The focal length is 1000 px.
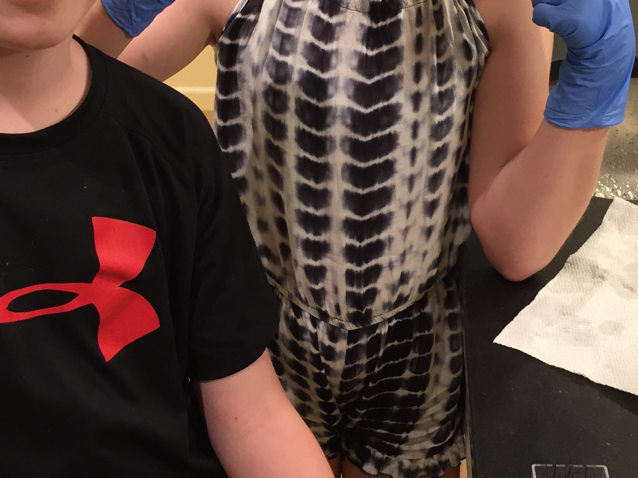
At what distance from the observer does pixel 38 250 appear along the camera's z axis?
777mm

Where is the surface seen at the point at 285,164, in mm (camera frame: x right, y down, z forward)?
(-38, -85, 1138)

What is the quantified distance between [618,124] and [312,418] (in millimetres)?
519

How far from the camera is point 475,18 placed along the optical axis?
112 centimetres

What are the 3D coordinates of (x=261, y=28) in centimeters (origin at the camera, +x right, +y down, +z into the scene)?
(-7, -24, 112)

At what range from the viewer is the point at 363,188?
1.12 metres

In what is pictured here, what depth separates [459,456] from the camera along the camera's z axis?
1.28 metres

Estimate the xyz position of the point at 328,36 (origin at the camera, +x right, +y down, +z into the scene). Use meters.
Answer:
(0.01, -0.23, 1.10)

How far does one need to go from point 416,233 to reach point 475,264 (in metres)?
0.08

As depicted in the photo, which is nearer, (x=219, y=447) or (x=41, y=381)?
(x=41, y=381)

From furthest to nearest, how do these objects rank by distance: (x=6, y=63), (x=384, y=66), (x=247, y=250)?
(x=384, y=66) → (x=247, y=250) → (x=6, y=63)

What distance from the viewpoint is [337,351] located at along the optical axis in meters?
1.20

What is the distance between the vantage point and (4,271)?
0.77 metres

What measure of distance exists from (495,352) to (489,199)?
199 millimetres

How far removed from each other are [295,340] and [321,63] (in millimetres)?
338

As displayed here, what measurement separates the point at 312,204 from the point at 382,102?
142 mm

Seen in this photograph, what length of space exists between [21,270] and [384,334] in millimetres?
530

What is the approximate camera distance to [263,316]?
92cm

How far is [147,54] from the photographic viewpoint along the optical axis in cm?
117

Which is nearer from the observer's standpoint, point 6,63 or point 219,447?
point 6,63

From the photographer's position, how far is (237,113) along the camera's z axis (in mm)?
1142

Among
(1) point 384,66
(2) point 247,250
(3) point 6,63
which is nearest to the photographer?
(3) point 6,63
